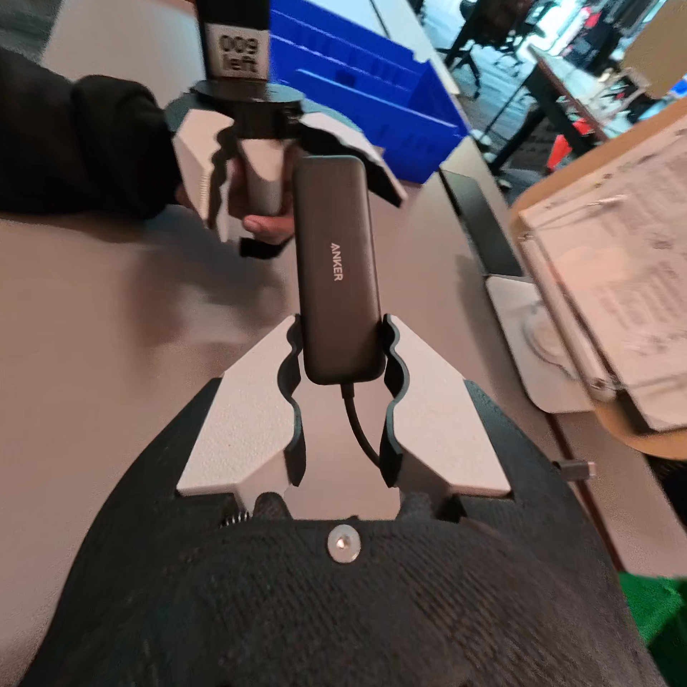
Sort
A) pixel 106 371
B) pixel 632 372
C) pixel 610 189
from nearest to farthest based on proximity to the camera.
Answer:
1. pixel 106 371
2. pixel 632 372
3. pixel 610 189

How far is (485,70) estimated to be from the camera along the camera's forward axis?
367.1cm

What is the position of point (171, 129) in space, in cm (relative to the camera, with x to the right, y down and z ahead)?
(-9.1, -11.4, 15.4)

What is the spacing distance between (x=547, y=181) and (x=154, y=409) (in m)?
0.506

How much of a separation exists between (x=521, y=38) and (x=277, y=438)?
236.44 inches

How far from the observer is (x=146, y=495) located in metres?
0.060

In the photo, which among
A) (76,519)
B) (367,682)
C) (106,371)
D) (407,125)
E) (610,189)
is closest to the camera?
(367,682)

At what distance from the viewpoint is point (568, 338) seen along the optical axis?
312 millimetres

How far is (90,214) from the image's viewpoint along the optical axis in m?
0.278

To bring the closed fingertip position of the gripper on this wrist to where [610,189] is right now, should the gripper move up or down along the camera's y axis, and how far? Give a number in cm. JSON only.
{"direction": "up", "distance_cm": 15.8}

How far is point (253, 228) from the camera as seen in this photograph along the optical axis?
8.57 inches

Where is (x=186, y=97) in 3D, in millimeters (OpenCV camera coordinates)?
(-101, -158, 185)

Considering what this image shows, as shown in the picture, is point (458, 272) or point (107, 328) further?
point (458, 272)

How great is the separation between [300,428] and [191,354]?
21.9 cm

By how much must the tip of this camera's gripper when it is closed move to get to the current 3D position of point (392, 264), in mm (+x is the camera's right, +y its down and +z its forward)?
(69, -96, 254)

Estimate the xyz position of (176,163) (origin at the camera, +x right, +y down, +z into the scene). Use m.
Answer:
(-0.148, -0.159, 0.255)

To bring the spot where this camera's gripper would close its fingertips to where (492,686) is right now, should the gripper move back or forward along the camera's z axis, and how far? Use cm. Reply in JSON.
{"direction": "back", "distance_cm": 11.6}

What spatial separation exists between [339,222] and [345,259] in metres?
0.020

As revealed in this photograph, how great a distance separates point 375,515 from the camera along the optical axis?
25.8 cm

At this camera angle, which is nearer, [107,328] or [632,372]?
[107,328]

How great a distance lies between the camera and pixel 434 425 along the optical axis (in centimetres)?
7.6

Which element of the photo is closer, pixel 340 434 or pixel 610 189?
pixel 340 434

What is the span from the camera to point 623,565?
33.5 centimetres

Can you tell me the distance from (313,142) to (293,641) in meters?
0.227

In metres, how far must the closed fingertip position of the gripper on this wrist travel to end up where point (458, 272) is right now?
0.368

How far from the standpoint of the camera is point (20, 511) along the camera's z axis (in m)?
0.180

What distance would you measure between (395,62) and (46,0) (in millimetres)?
2137
